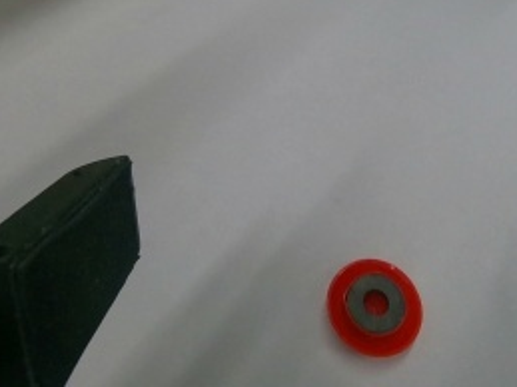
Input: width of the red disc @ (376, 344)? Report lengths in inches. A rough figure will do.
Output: 1 inch or so.
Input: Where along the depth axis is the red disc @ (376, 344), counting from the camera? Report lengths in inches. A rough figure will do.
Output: The camera is 5 inches from the red disc @ (376, 344).
